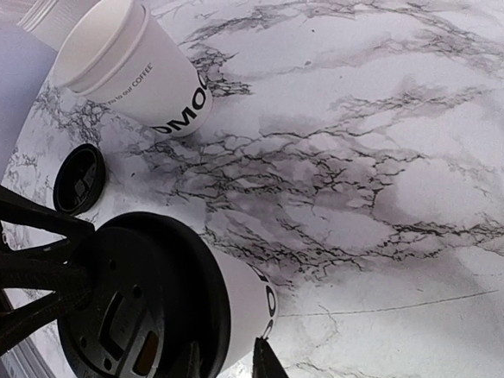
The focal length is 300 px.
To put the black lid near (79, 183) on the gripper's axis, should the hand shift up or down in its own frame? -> Down.
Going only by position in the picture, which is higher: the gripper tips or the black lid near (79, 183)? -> The black lid near (79, 183).
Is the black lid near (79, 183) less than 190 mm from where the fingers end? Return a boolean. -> False
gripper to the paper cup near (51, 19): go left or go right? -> Left.
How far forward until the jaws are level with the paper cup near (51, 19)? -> 298 mm.
